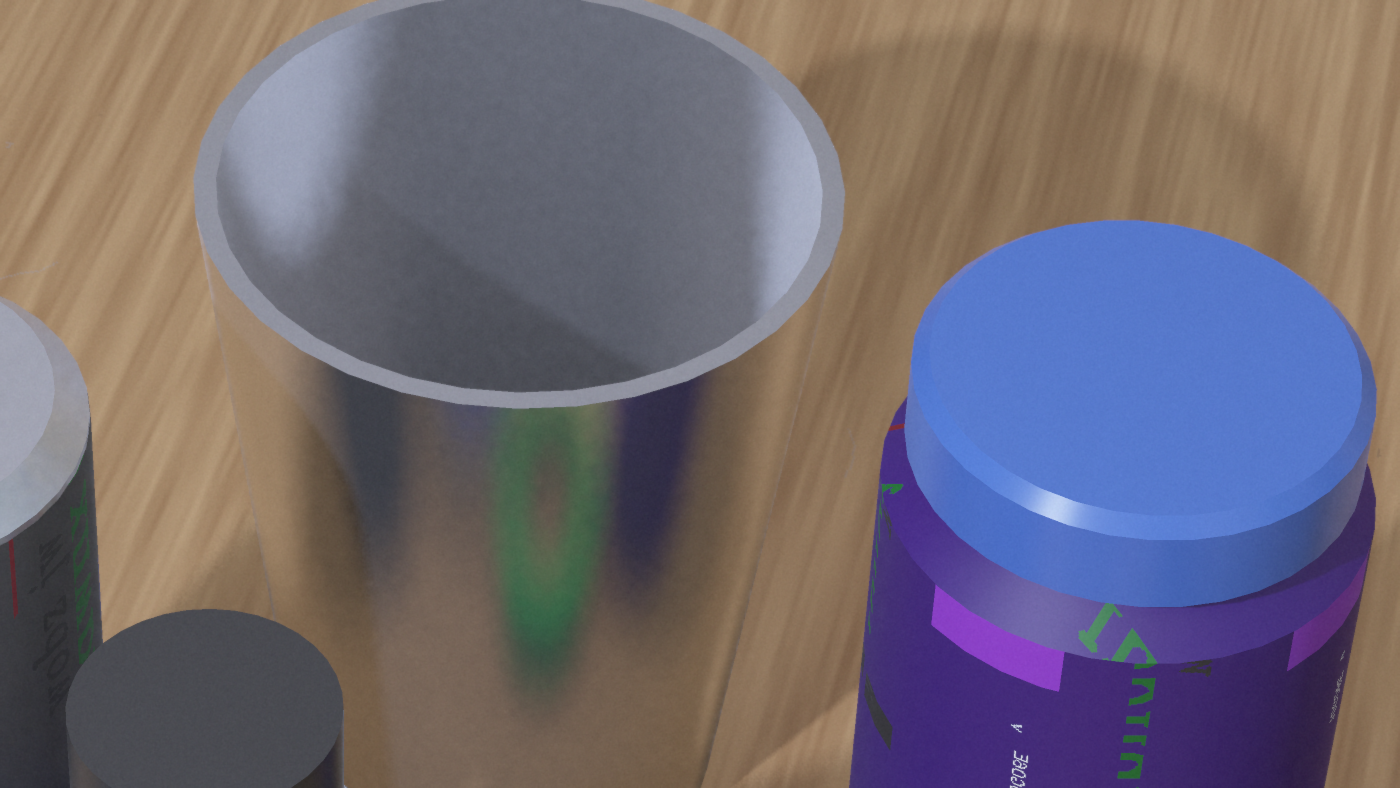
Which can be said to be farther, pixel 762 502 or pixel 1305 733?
pixel 762 502

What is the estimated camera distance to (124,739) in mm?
533

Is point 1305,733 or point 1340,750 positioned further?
point 1340,750

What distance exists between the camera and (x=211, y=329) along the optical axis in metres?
0.800

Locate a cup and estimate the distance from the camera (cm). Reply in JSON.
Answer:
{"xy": [517, 272], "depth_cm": 72.1}

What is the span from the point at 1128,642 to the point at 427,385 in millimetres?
105

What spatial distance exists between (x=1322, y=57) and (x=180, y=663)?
0.372m

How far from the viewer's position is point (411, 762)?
27.38 inches

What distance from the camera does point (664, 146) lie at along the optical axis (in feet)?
2.301

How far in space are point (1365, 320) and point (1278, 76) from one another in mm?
63

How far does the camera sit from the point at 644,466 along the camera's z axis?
2.123 ft

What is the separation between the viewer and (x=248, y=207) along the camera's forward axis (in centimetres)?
68.0

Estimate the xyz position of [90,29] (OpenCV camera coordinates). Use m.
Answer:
(-0.105, -0.063, 0.854)

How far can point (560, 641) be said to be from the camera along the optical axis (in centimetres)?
67.1

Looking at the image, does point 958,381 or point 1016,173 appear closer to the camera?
point 958,381

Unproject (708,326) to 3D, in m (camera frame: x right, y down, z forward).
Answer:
(0.001, -0.010, 0.711)

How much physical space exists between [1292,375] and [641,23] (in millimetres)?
139

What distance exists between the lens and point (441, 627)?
66.9 cm
